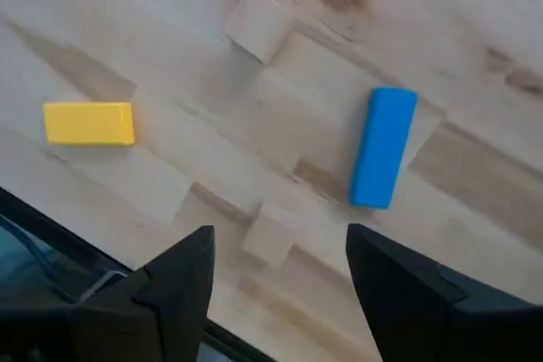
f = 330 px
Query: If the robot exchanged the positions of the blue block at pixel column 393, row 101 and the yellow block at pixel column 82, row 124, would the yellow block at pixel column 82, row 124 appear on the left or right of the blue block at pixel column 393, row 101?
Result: right
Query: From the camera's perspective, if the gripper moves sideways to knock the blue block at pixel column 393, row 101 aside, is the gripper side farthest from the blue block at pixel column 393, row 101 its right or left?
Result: left
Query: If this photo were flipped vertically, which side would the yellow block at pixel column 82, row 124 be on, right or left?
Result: left
